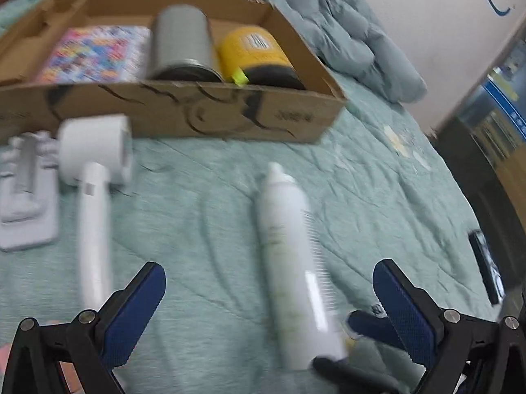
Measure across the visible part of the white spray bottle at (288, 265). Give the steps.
Actual size: about 5.0 cm
Endpoints: (265, 271), (322, 258)
Size in the image = sqrt((322 - 265)^2 + (271 - 258)^2) = 58 px
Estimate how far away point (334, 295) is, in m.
0.21
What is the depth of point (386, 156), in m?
0.39
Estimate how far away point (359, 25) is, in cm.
49.1
